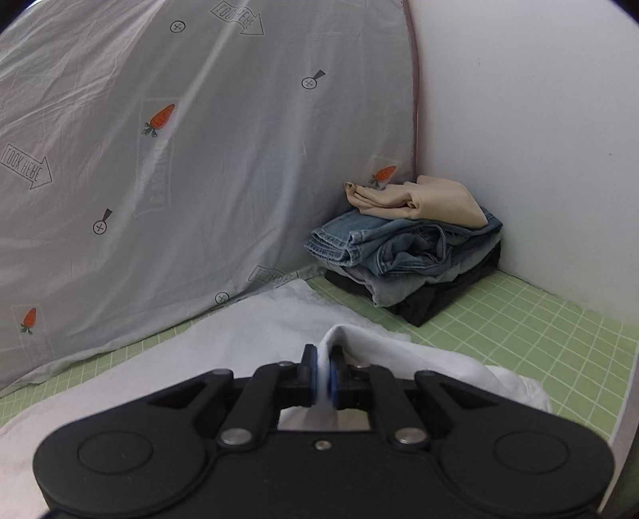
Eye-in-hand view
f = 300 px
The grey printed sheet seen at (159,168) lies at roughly 440 mm from the camera.
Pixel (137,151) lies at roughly 407 mm from the camera.
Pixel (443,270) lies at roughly 465 mm from the camera.
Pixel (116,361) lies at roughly 444 mm from the camera.
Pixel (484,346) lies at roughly 394 mm from the camera.
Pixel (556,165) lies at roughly 381 mm from the camera.
